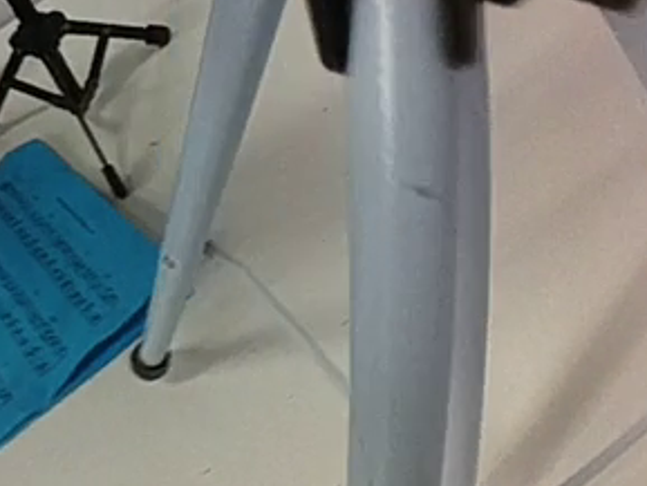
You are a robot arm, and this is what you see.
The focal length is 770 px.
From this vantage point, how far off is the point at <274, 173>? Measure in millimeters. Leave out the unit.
471
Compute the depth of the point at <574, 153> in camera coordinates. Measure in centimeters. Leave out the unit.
43
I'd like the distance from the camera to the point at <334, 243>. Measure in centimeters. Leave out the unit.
43
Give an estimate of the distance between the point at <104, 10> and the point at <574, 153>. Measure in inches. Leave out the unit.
17
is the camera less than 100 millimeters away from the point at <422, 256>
Yes.
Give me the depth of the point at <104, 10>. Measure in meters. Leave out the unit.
0.64
